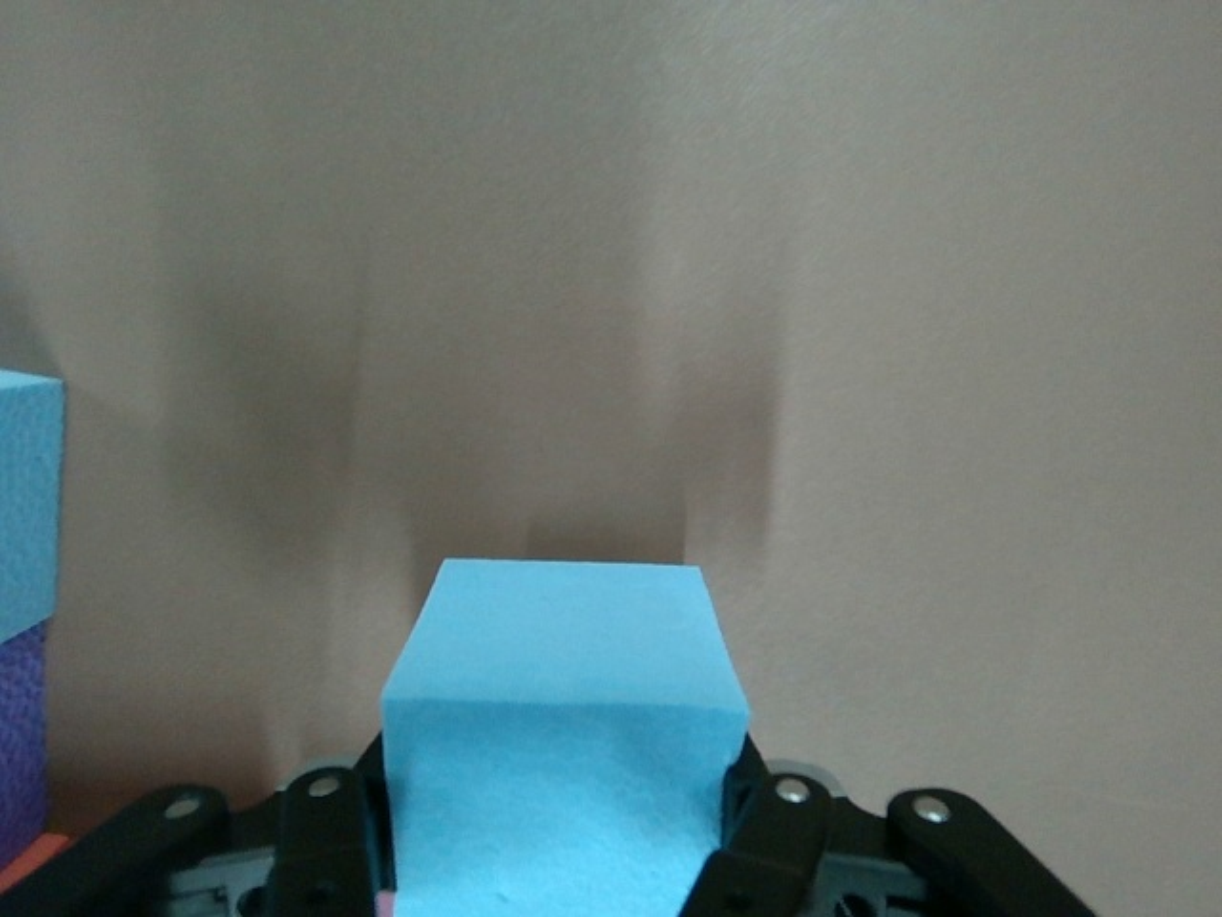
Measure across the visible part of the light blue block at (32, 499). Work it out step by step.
Actual span ≈ 6.1 cm
Edge pixels: (32, 377), (32, 627)
Span in the image = 627 - 377 = 250 px
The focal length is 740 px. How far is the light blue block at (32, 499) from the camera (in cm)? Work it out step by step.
Distance from the camera = focal length * actual span / span in the image = 740 * 6.1 / 250 = 18.1 cm
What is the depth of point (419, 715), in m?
0.113
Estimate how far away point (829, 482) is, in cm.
18.4
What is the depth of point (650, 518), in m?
0.184
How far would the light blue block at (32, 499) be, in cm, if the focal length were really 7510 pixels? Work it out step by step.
Distance from the camera = focal length * actual span / span in the image = 7510 * 6.1 / 250 = 183.2 cm
